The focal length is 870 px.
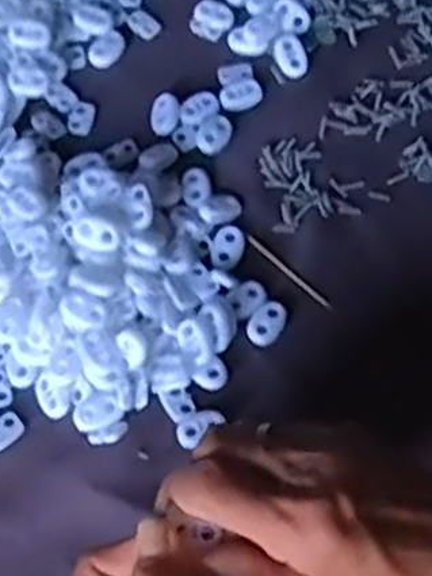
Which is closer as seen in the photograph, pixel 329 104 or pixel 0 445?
pixel 0 445

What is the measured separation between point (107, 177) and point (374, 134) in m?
0.14

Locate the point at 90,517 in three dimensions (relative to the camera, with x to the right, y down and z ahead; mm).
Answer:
(-55, 101, 379)

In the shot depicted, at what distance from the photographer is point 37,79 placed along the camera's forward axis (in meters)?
0.48

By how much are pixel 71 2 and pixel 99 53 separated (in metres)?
0.04

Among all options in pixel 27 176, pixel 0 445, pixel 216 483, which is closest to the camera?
pixel 216 483

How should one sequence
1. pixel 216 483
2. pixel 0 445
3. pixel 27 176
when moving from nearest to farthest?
pixel 216 483 < pixel 0 445 < pixel 27 176

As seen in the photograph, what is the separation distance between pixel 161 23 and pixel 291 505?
1.026ft

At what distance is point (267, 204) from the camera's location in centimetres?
44.3

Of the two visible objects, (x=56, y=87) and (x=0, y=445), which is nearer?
(x=0, y=445)

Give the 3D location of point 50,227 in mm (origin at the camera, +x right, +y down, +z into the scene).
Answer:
(-78, -28, 424)

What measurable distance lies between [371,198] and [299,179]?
38 mm

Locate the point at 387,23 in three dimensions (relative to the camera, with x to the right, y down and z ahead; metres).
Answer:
(0.095, -0.145, 0.491)

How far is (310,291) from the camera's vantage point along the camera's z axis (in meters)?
0.42

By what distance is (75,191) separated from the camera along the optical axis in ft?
1.43

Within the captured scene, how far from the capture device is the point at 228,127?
1.518 ft

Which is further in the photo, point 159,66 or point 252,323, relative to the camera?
point 159,66

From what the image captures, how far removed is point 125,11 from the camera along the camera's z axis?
50.6 centimetres

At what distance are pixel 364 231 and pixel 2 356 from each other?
7.30 inches

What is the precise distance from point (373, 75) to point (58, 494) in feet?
0.90

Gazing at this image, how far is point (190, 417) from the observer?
39.4cm

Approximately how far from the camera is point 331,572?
0.29m

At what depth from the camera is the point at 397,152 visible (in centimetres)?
45.3
